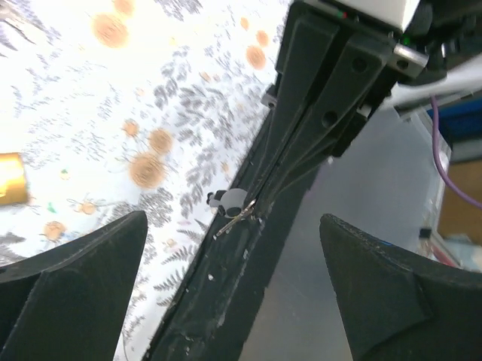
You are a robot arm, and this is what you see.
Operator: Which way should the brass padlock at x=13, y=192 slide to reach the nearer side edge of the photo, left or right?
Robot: left
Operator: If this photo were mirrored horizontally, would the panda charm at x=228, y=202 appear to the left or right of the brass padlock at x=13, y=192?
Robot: left
